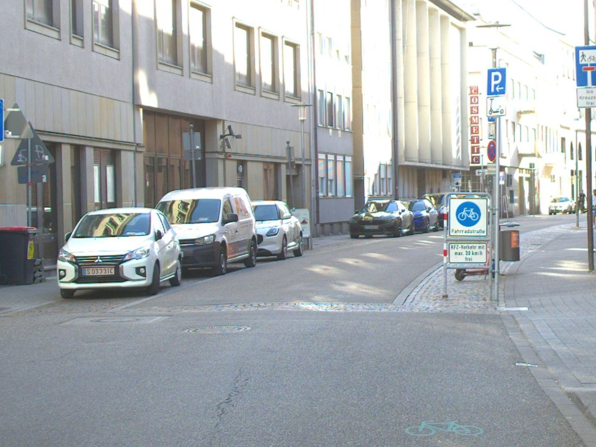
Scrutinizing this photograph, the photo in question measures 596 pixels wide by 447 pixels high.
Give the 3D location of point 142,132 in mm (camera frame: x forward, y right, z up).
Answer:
(38703, -3795, 2213)

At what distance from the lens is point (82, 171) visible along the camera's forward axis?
33.7 meters

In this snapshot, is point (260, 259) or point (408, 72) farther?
point (408, 72)

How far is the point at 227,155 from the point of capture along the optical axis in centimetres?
4714

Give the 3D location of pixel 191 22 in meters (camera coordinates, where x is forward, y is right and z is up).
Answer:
(43.18, -2.90, 5.45)

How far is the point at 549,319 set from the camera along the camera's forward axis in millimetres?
19717

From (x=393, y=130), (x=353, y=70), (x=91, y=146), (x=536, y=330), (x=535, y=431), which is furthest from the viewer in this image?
(x=393, y=130)

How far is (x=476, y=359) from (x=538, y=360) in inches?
24.7

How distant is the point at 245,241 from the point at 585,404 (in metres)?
21.5

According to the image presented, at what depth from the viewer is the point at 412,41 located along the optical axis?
7506cm

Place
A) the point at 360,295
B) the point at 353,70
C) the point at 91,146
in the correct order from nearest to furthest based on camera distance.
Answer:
the point at 360,295 < the point at 91,146 < the point at 353,70

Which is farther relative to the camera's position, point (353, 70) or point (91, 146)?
point (353, 70)

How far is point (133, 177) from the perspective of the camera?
125 ft

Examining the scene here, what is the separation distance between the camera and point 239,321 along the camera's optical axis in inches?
765

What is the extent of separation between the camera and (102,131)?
3517cm

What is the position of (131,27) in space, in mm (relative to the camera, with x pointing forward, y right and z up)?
(38073, -4002, 4689)

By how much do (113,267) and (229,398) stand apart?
14086 mm

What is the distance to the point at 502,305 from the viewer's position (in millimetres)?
23220

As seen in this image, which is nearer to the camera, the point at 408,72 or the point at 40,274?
the point at 40,274

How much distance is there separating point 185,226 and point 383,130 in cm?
4095

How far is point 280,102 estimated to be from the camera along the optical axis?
5269cm

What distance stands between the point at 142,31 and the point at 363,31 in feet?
90.3

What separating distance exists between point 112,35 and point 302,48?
20018 millimetres
